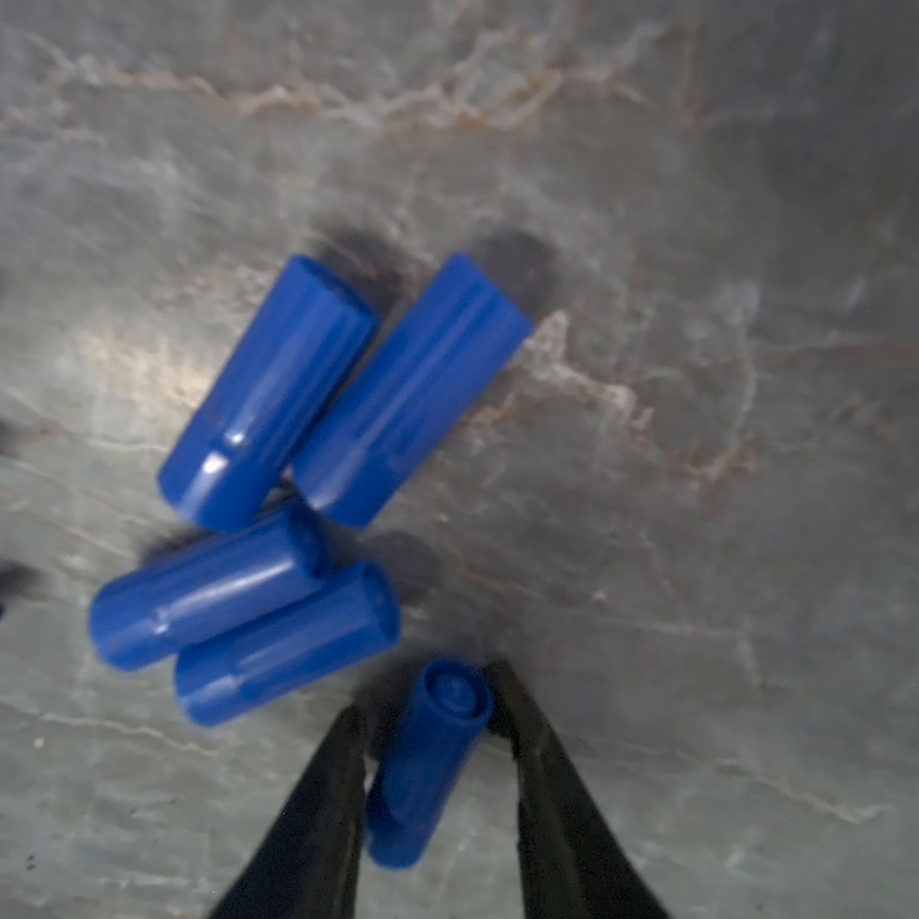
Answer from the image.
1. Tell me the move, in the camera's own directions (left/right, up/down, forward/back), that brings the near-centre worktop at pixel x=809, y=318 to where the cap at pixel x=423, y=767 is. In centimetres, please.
5.2 centimeters to the left / 6.5 centimeters down / 1.5 centimeters forward
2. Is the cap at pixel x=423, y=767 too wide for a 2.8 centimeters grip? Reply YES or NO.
NO
